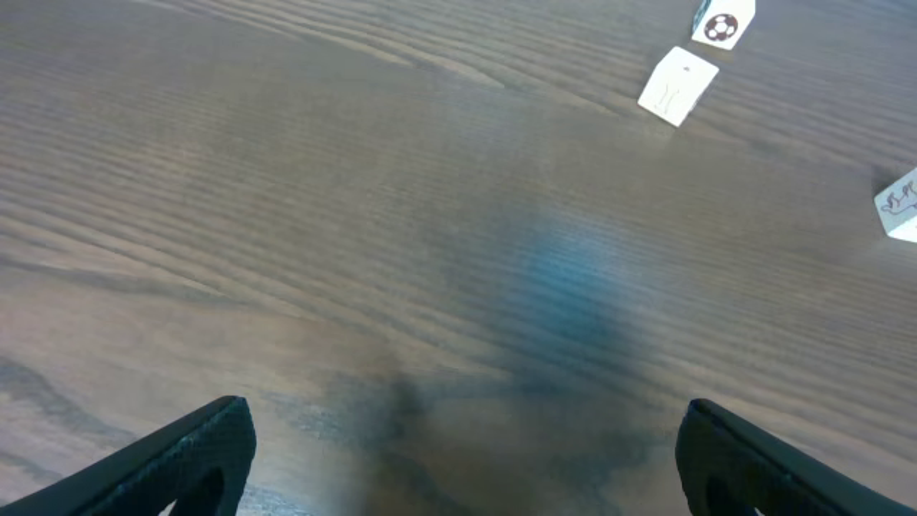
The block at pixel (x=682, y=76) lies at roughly twenty-seven centimetres from the camera.
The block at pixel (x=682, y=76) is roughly three centimetres across.
